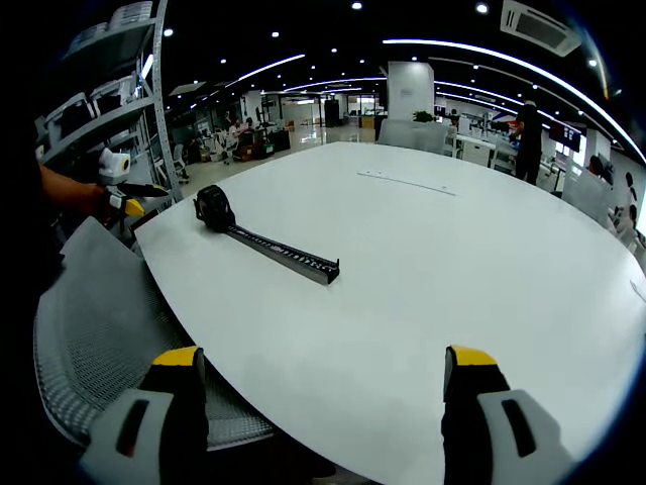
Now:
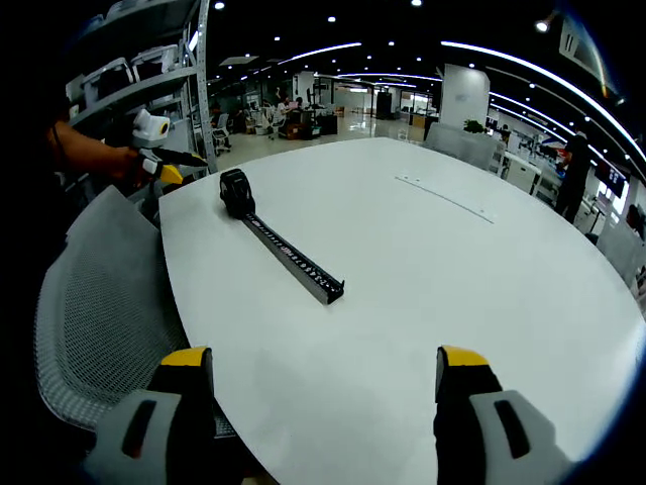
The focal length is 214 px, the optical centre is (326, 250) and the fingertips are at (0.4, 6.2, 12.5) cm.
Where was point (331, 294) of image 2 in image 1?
[329, 274]
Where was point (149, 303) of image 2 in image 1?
[147, 319]
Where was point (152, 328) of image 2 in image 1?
[156, 340]
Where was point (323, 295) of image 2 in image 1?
[322, 277]
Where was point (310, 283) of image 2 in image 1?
[306, 270]
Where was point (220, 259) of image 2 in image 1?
[212, 268]
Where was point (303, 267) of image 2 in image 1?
[296, 258]
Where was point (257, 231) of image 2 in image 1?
[243, 239]
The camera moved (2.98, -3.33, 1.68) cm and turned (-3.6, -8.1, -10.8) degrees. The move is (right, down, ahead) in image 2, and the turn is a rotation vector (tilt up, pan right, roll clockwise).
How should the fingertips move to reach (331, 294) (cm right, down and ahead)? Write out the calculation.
Same point in image 1: (329, 274)
Lens distortion: small
Without the rotation = (329, 274) rotated by (3.6, 8.1, 10.8) degrees = (356, 264)
Disparity in y = 264 - 294 = -30 px
Pixels from centre = 264 - 250 = 14 px
Depth = (focal length × move down - pixels from centre × move ahead) / disparity = (214 × (-3.33) - 14 × 1.68) / (-30) = (-712.62 - 23.52) / (-30) = -736.14 / (-30) = 24.5 cm
Right of the camera ≈ 0.6 cm
Down from the camera ≈ 5.2 cm
Offset = (right, down, depth) - fingertips = (0.6, 5.2, 24.5) - (0.4, 6.2, 12.5) = (0.2, -1.0, 12.0) cm
Between the fingers? no
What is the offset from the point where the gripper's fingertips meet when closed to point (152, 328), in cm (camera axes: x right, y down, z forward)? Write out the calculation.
Same point in image 1: (156, 340)
Lens distortion: too large to triangulate
Depth by eye ≈ 18.1 cm
Right of the camera ≈ -20.8 cm
Down from the camera ≈ 9.5 cm
Offset = (right, down, depth) - fingertips = (-20.8, 9.5, 18.1) - (0.4, 6.2, 12.5) = (-21.2, 3.3, 5.6) cm
Between the fingers? no
